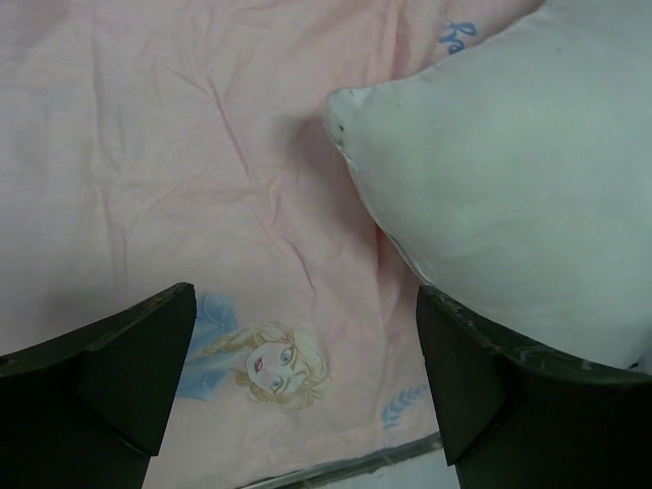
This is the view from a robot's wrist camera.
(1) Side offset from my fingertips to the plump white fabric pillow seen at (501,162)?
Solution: 11.3cm to the right
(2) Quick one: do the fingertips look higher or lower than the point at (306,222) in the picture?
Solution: lower
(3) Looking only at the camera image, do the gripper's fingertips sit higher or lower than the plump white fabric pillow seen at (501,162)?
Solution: lower
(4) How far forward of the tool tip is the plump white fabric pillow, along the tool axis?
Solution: about 10.8cm
